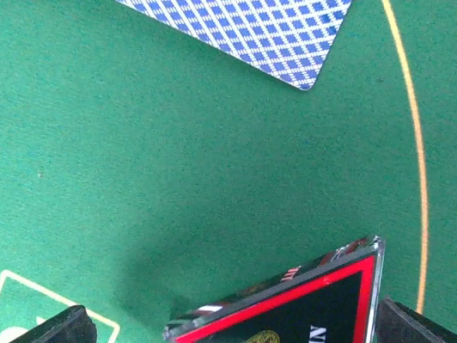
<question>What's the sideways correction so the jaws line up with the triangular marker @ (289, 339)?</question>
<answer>Right: 1.5 cm.</answer>
